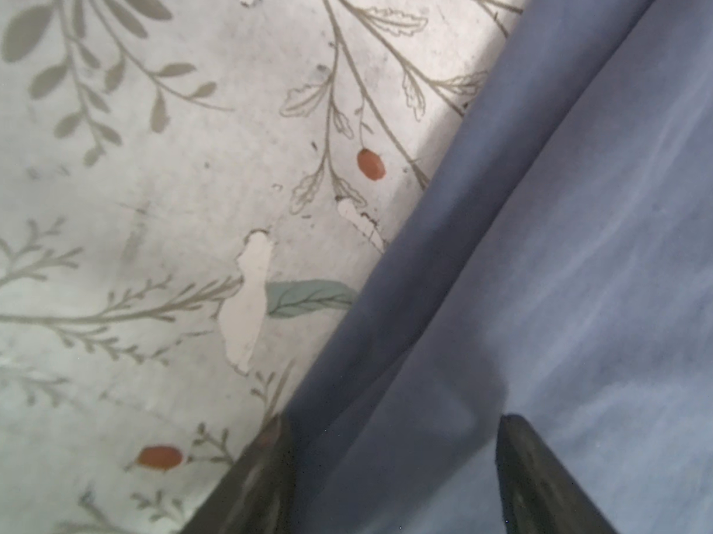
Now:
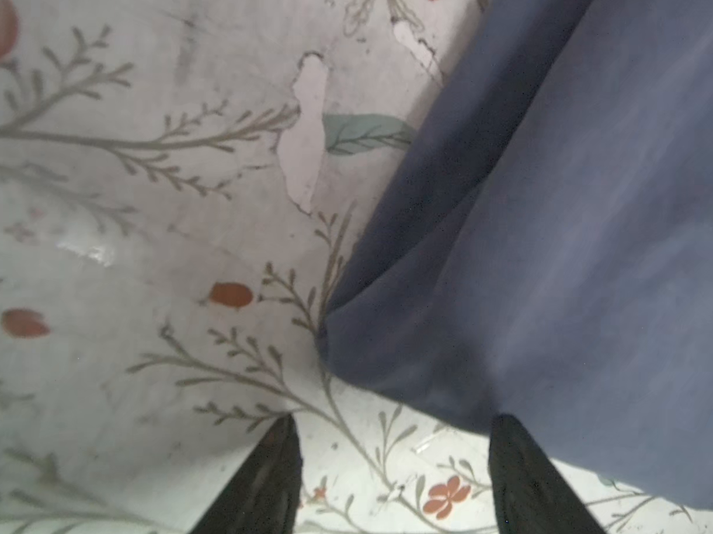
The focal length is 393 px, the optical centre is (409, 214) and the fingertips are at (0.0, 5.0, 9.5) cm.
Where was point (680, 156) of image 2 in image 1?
[608, 316]
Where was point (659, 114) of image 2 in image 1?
[585, 282]
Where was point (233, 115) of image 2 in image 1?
[177, 288]
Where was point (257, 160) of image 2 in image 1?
[197, 327]
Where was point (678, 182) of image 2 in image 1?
[604, 345]
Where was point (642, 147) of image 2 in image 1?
[570, 313]
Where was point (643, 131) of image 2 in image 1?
[570, 298]
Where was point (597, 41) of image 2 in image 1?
[519, 221]
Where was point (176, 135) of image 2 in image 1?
[118, 308]
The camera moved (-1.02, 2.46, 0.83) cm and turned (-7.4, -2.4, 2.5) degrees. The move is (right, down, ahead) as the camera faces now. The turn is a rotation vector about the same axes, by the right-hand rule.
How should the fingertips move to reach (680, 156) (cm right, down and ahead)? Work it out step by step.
Same point in image 1: (608, 316)
Lens distortion: small, but non-square pixels can throw off triangulation
Depth ≈ 10.6 cm
Right of the camera = (x − centre x) × depth / focal length = (680 − 409) × 10.6 / 393 = 7.3 cm
Down from the camera = (y − centre y) × depth / focal length = (156 − 214) × 10.6 / 393 = -1.6 cm
From the fingertips = (right, down, depth) − fingertips = (7.3, -1.6, 10.6) − (0.0, 5.0, 9.5) = (7.3, -6.6, 1.1) cm
Between the fingers? no
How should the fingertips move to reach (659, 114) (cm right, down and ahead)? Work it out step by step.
Same point in image 1: (585, 282)
Lens distortion: small, but non-square pixels can throw off triangulation
Depth ≈ 9.8 cm
Right of the camera ≈ 6.3 cm
Down from the camera ≈ -2.3 cm
From the fingertips = (right, down, depth) − fingertips = (6.3, -2.3, 9.8) − (0.0, 5.0, 9.5) = (6.3, -7.3, 0.3) cm
Between the fingers? no
